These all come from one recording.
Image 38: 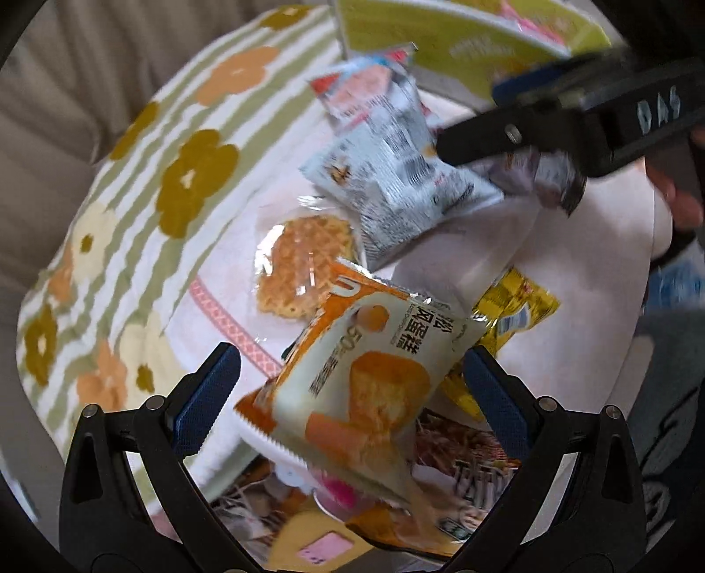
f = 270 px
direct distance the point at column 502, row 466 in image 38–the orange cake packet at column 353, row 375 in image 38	0.129 meters
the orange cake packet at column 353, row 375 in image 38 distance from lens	0.114 meters
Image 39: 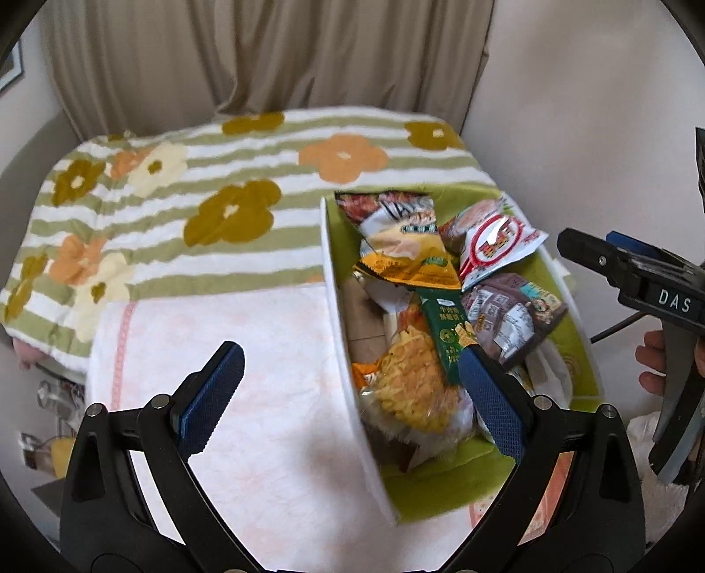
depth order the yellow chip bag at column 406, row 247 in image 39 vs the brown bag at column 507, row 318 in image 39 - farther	the yellow chip bag
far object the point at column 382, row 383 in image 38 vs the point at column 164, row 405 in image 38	the point at column 382, row 383 in image 38
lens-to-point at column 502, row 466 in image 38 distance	0.122 meters
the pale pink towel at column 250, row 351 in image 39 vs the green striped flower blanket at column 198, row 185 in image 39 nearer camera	the pale pink towel
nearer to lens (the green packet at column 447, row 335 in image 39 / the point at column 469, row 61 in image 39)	the green packet at column 447, row 335 in image 39
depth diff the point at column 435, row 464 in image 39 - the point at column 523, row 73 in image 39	-0.436 meters
